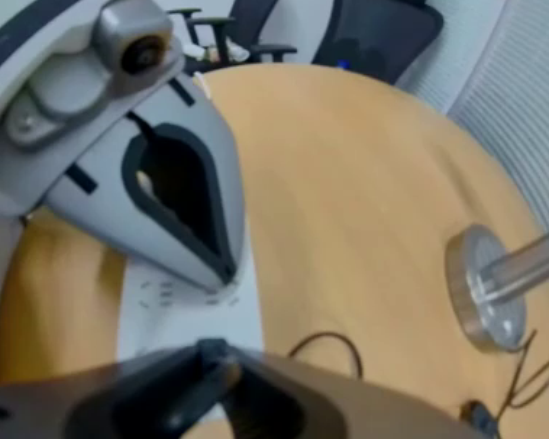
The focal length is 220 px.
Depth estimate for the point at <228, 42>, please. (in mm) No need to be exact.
It's roughly 1176 mm from the lens.
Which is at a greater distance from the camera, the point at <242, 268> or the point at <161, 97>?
That would be the point at <242, 268>.
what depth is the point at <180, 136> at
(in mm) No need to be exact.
Somewhere near 107 mm.
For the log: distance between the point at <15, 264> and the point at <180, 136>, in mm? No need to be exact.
Approximately 221 mm.
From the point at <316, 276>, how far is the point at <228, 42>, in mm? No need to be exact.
About 1555 mm apart.
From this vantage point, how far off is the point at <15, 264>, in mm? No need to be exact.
The point at <15, 264> sits about 115 mm away.
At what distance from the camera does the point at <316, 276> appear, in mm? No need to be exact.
The depth is 186 mm.
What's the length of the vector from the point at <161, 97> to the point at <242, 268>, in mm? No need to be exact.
~117 mm
